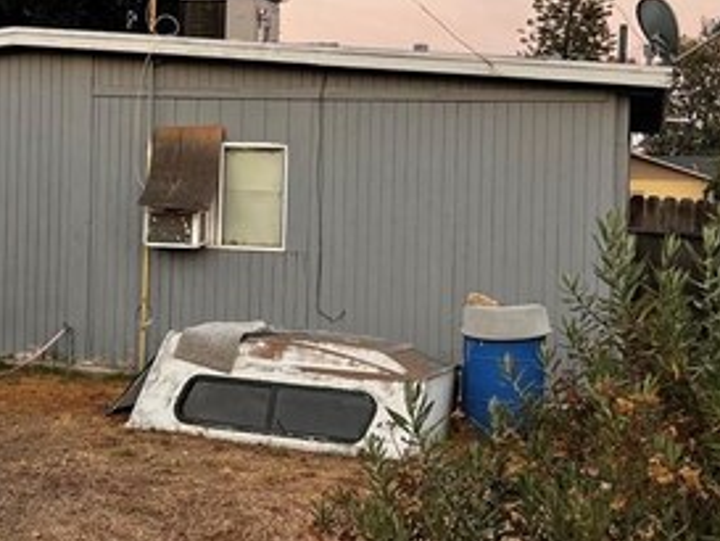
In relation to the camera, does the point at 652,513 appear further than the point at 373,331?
No

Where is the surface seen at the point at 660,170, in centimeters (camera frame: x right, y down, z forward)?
(768, -261, 3002)

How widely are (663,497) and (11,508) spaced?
4676mm

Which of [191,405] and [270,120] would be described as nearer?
[191,405]

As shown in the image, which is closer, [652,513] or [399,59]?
[652,513]

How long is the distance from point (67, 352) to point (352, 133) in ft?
10.9

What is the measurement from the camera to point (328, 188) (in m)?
9.74

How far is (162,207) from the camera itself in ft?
31.6

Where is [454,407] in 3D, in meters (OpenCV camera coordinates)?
(0.68, 0.98, 8.44)

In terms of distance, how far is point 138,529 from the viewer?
5.65 metres

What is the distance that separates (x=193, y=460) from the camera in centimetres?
715

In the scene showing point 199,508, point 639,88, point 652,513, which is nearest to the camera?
point 652,513

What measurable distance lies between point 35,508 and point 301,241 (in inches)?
169

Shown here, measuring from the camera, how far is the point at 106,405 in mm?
8841

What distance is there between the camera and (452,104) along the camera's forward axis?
9444 millimetres

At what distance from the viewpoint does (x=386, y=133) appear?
961 cm

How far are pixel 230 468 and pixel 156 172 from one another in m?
3.62

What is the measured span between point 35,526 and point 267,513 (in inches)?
46.9

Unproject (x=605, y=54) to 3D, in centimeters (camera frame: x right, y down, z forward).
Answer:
(857, -763, 4066)

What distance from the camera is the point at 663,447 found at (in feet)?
6.17

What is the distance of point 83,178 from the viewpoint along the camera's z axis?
10.2 meters

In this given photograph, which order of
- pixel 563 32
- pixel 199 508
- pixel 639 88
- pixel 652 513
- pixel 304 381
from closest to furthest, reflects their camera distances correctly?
1. pixel 652 513
2. pixel 199 508
3. pixel 304 381
4. pixel 639 88
5. pixel 563 32

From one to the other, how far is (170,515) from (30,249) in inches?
202
